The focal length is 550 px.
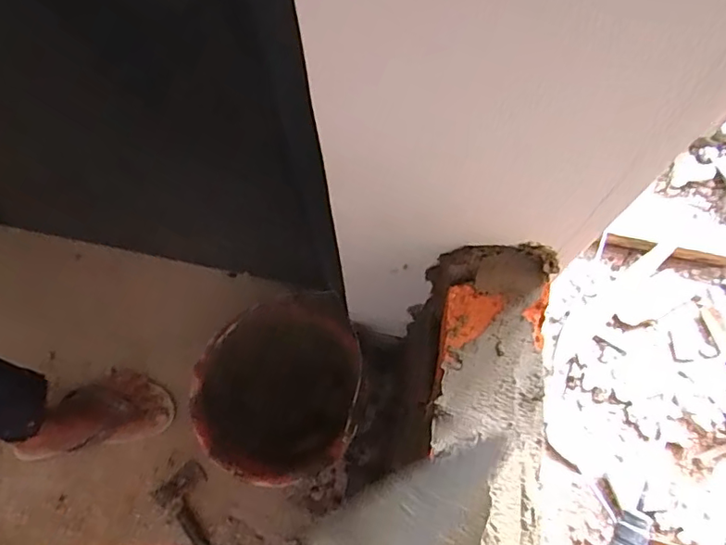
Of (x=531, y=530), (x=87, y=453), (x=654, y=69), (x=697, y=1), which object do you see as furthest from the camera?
(x=87, y=453)

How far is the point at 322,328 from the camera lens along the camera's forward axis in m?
0.801

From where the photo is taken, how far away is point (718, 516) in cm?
83.5

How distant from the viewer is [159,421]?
0.892 meters

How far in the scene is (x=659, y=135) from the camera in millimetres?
279

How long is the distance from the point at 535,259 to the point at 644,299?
62.8 centimetres

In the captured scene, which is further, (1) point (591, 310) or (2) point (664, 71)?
(1) point (591, 310)

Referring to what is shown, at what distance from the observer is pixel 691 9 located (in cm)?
20.1

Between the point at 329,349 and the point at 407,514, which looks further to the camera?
the point at 329,349

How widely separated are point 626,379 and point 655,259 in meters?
0.227

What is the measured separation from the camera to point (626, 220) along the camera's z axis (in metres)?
0.965

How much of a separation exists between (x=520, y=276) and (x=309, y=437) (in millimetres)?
519

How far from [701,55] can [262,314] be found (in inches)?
26.69

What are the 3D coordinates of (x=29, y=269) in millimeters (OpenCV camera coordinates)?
(-577, -6, 948)

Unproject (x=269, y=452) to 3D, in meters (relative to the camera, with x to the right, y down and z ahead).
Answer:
(-0.145, 0.281, 0.855)

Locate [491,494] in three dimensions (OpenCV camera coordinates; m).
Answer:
(0.084, 0.146, 0.360)

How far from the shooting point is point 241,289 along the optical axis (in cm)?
99.0

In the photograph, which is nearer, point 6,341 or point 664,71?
point 664,71

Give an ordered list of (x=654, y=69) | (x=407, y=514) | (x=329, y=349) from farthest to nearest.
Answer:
(x=329, y=349) → (x=407, y=514) → (x=654, y=69)

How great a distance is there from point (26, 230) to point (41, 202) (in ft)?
0.511

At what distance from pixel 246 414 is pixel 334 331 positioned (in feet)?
0.667

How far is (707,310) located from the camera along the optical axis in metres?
0.933

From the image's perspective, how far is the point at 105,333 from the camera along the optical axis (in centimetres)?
93.8
